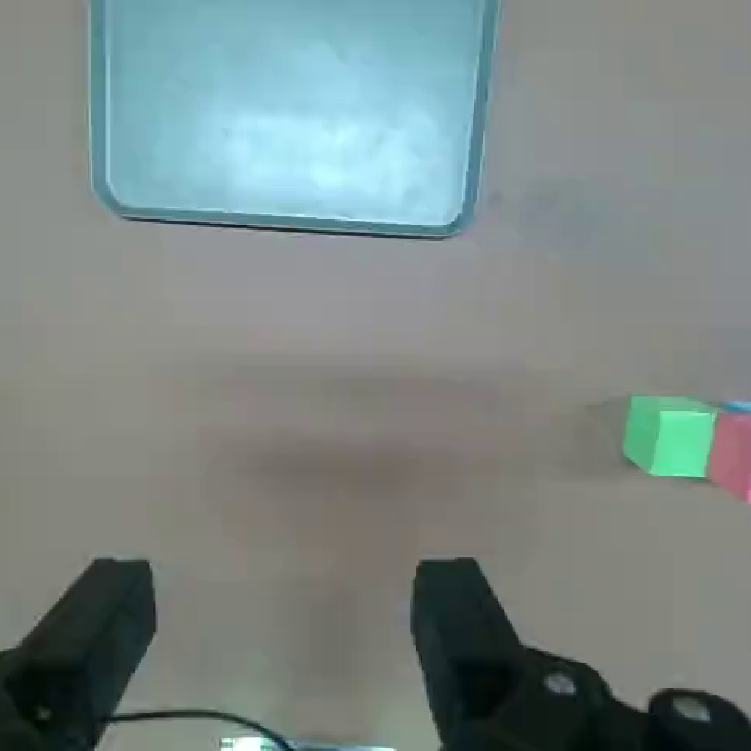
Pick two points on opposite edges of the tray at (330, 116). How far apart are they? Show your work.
Real span: about 35.5 cm
Edge pixels: (89, 118), (485, 118)
Span in pixels = 485 - 89 = 396 px
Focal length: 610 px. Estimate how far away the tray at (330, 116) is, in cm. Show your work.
Distance = focal length * real span / span in pixels = 610 * 35.5 / 396 = 54.7 cm
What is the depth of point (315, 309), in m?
0.57
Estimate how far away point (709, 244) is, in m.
0.56
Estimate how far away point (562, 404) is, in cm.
59.0
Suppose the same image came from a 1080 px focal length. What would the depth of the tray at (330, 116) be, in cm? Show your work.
Distance = focal length * real span / span in pixels = 1080 * 35.5 / 396 = 96.8 cm
